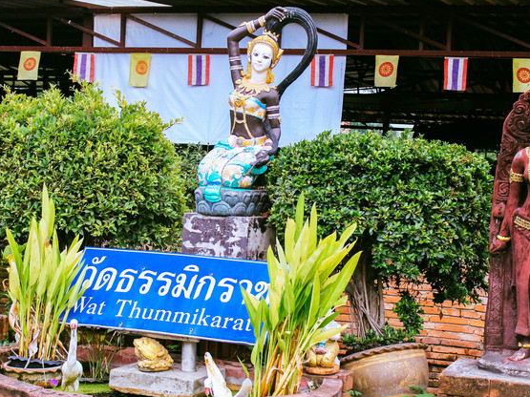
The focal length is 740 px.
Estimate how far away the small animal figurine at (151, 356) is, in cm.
471.9
